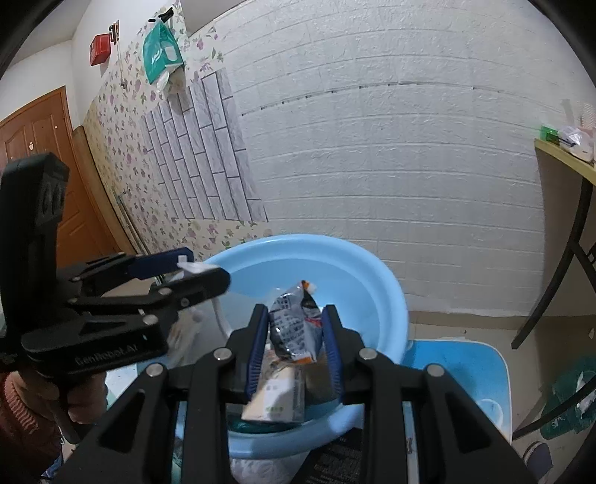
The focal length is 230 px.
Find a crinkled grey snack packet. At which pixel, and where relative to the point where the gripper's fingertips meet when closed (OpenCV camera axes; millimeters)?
(294, 324), offset (-2, 2, -12)

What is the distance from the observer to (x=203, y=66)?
0.546m

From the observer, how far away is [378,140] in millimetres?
518

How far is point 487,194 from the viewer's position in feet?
1.452

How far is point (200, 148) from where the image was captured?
772 mm

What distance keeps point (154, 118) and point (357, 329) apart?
1.126m

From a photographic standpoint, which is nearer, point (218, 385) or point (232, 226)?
point (218, 385)

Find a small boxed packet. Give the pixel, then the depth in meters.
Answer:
(275, 401), 0.126 meters

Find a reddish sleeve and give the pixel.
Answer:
[22,427]

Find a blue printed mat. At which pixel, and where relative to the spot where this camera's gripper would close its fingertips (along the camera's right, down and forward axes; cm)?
[465,368], offset (18.2, 9.0, 4.2)

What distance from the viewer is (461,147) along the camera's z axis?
1.370ft

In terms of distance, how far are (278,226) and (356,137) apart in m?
0.434

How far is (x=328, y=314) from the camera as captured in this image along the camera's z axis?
10.8cm

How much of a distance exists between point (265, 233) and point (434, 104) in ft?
2.396

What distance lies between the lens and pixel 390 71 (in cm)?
38.8

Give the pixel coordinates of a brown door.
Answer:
[52, 135]

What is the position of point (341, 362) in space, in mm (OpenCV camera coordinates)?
(17, 40, 75)

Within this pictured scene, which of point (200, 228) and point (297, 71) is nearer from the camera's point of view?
point (297, 71)

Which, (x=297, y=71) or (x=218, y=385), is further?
(x=297, y=71)

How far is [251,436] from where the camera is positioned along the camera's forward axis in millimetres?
102

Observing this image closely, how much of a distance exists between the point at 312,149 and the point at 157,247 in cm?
137.5

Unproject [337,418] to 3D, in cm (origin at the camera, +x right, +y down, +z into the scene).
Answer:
(2.3, 9.3, 10.0)
